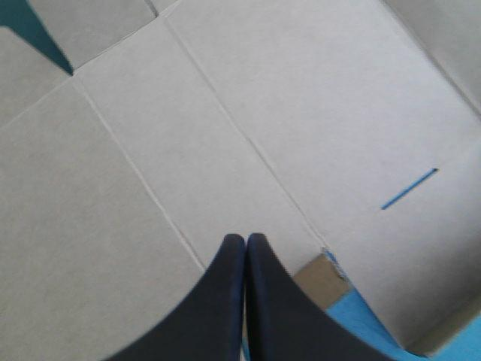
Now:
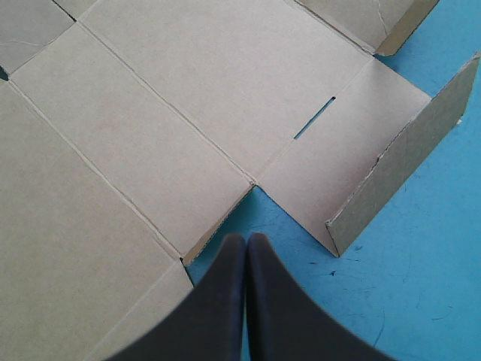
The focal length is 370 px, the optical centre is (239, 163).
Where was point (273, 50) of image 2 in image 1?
[376, 98]
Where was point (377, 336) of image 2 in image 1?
out of view
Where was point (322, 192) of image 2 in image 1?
[401, 277]
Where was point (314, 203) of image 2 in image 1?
[390, 287]
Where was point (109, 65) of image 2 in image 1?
[187, 78]
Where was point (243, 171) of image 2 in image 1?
[318, 234]
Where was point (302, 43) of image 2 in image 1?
[412, 96]
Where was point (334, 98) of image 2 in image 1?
[436, 170]
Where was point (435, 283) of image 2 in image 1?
out of view
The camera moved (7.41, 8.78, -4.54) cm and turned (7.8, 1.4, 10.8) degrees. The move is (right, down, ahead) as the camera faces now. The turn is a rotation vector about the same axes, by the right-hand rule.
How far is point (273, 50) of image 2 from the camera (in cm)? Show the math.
Same point in image 1: (376, 98)
Lens distortion: small
Corrected for the turn = (376, 98) rotated by (-7.8, -1.4, -10.8) degrees = (354, 126)
Disparity in x = 354 - 273 = 81 px
Pixels from centre = 354 - 239 = 115 px
Depth = (focal length * move right - pixels from centre * move ahead) / disparity = (370 * 7.41 - 115 * (-4.54)) / 81 = (2741.7 - (-522.1)) / 81 = 3263.8 / 81 = 40.3 cm
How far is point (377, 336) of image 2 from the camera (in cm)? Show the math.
Same point in image 1: out of view, so can't triangulate
Estimated depth: about 33.0 cm
